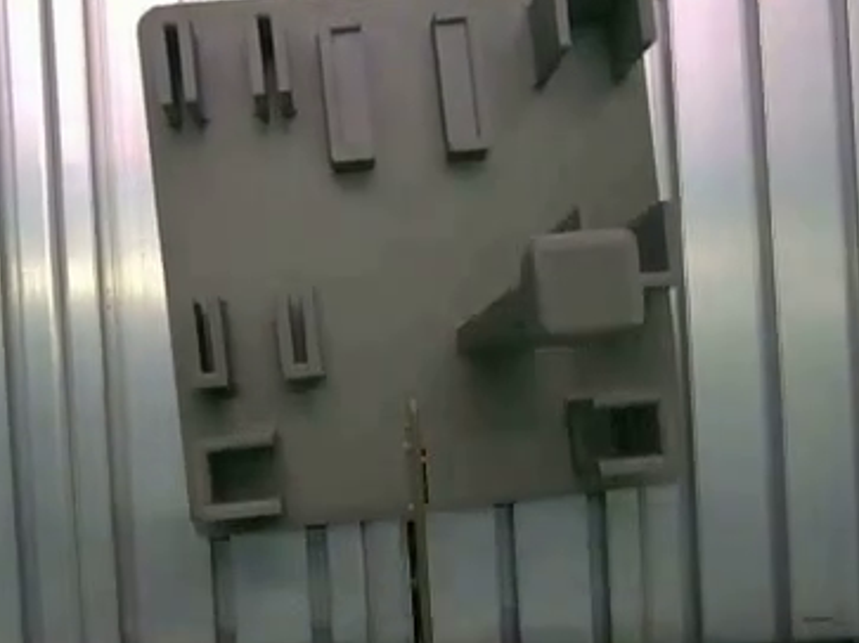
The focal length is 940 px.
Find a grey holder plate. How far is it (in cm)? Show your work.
Pixel: (408, 180)
Endpoints: (166, 274), (670, 218)
Span in the image = sqrt((670 - 166)^2 + (274 - 218)^2) = 507 px
Real span ≈ 19.9 cm
Depth = focal length * real span / span in the image = 940 * 19.9 / 507 = 36.9 cm
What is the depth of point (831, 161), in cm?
40.4
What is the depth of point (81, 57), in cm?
38.6
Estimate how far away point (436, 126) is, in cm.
38.4
